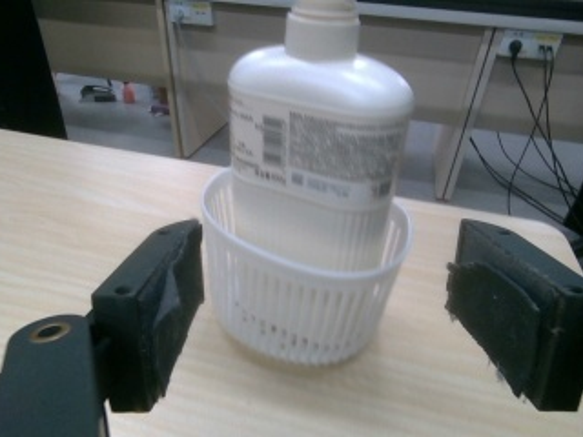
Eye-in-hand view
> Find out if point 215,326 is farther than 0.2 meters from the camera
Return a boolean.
true
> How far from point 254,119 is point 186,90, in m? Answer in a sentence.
In the real scene, point 186,90 and point 254,119 are separated by 1.653 meters, point to point.
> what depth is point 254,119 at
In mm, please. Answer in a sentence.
Point 254,119 sits 206 millimeters from the camera.
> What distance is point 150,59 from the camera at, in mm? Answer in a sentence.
Point 150,59 sits 1674 millimeters from the camera.
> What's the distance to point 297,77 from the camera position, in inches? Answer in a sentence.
Point 297,77 appears at a camera distance of 7.3 inches.
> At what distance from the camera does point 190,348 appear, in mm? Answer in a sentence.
Seen from the camera, point 190,348 lies at a depth of 281 millimeters.
